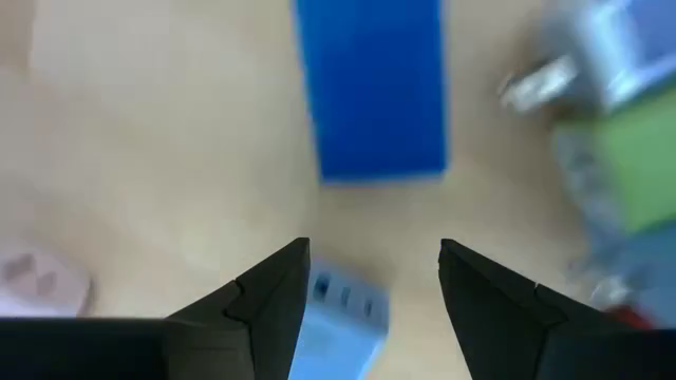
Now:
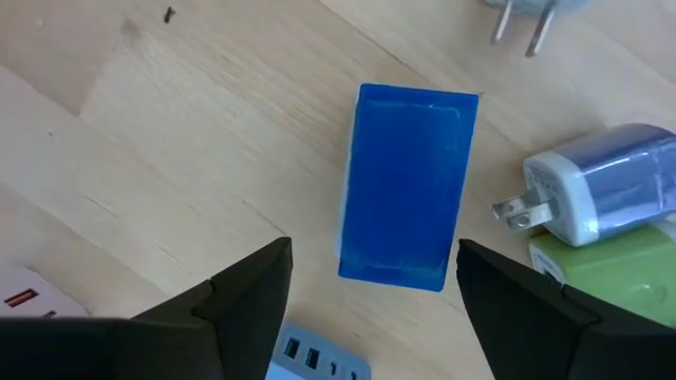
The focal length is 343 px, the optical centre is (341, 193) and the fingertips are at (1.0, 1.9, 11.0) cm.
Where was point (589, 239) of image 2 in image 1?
[624, 93]
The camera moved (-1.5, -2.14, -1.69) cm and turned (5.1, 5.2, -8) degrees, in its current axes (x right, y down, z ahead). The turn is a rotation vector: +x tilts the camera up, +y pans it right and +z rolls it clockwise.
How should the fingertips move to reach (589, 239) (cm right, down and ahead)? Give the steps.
Match in image 1: (624, 93)
Lens distortion: small
Corrected for the turn = (624, 93) rotated by (-5.1, -5.2, 8) degrees = (579, 165)
Parallax in y = 165 − 239 = -74 px
Pixels from centre = 165 − 193 = -28 px
Depth = (focal length × move down − pixels from centre × move ahead) ÷ parallax = (343 × (-2.14) − (-28) × (-1.69)) ÷ (-74) = (-734.02 − 47.32) ÷ (-74) = -781.34 ÷ (-74) = 10.6 cm
Right of the camera = (x − centre x) × depth ÷ focal length = (589 − 341) × 10.6 ÷ 343 = 7.7 cm
Down from the camera = (y − centre y) × depth ÷ focal length = (239 − 193) × 10.6 ÷ 343 = 1.4 cm
From the fingertips = (right, down, depth) − fingertips = (7.7, 1.4, 10.6) − (1.0, 1.9, 11.0) = (6.7, -0.5, -0.4) cm
Between the fingers? no
